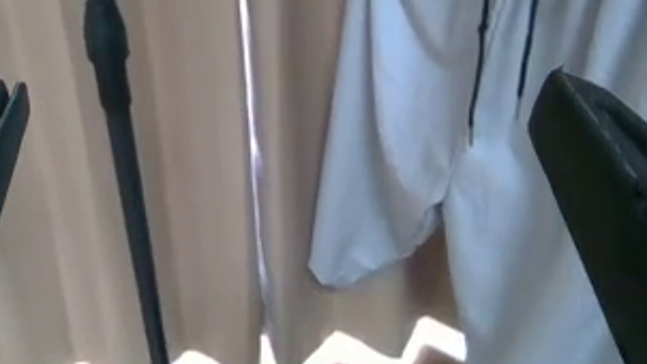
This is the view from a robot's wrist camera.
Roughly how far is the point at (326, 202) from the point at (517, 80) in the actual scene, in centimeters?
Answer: I get 43.8 cm.
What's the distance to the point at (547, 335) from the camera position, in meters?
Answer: Roughly 0.676 m.
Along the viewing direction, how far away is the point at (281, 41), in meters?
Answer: It's about 0.837 m away.
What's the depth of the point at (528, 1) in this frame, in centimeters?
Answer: Close to 52.8 cm.
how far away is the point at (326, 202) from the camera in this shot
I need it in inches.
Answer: Roughly 38.1 in.
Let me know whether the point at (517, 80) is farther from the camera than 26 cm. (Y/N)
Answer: Y.
